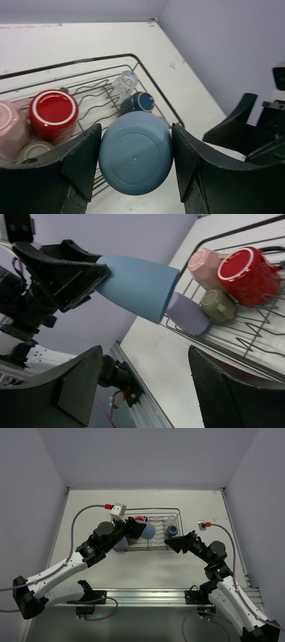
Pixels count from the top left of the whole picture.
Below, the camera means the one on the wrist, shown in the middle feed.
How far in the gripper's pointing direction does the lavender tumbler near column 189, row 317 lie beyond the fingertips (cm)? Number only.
18.7
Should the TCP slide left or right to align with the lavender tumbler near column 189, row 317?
right
